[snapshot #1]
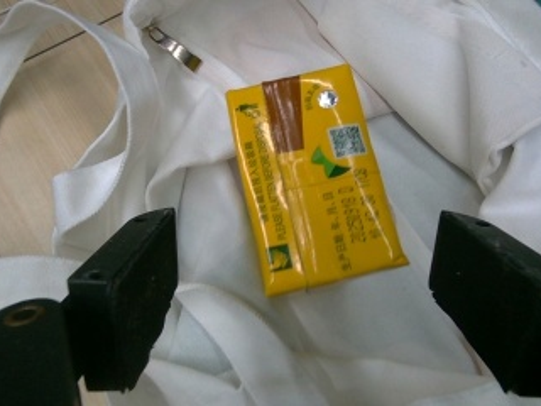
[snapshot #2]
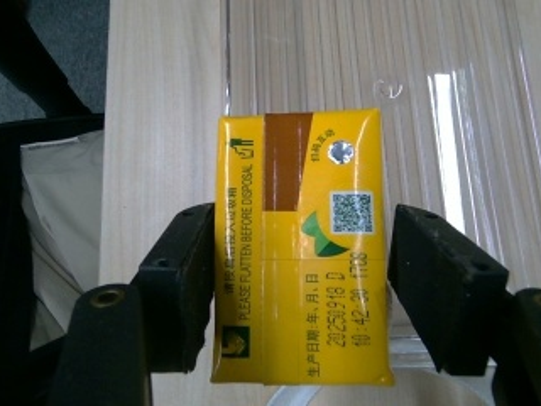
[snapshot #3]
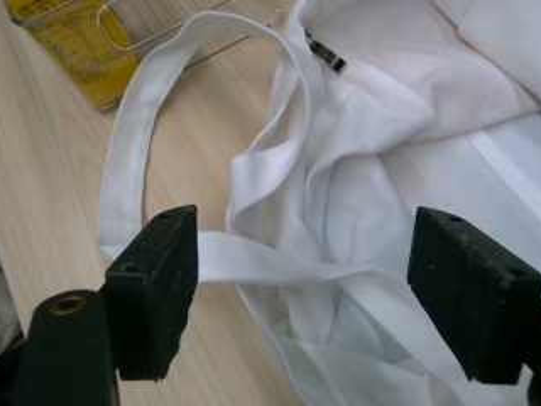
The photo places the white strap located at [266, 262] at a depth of 15.7 centimetres.
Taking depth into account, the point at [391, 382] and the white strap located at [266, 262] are 6.9 centimetres apart.
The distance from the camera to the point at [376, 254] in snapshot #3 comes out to 17.7 centimetres.
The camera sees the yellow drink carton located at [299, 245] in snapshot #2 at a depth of 8.3 centimetres.
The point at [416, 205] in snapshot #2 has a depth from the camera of 19.6 centimetres.
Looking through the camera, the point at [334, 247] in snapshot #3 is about 19.8 centimetres away.
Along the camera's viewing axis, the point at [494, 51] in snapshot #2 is 21.0 centimetres out.
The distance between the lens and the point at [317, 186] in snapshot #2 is 8.5 centimetres.
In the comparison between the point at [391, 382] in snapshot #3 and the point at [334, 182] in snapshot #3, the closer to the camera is the point at [391, 382] in snapshot #3.
